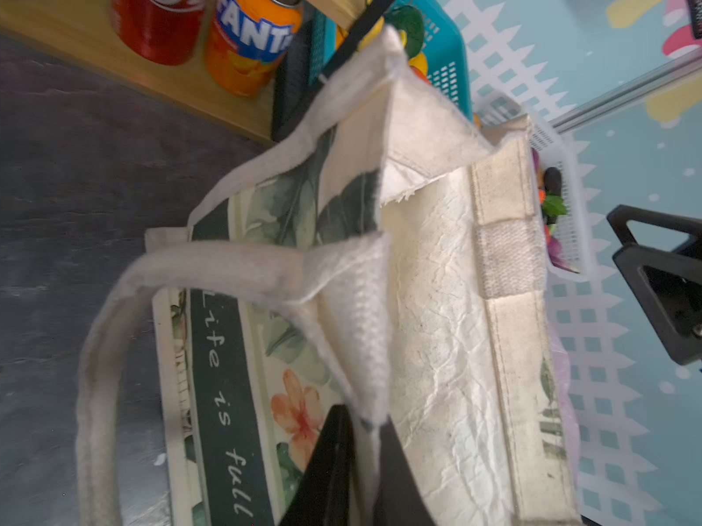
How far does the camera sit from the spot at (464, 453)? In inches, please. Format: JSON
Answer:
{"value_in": 6.1}
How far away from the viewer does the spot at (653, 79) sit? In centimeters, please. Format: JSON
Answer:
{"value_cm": 60.0}
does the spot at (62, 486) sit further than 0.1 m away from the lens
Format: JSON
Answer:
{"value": true}
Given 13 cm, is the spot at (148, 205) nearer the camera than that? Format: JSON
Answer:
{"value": false}
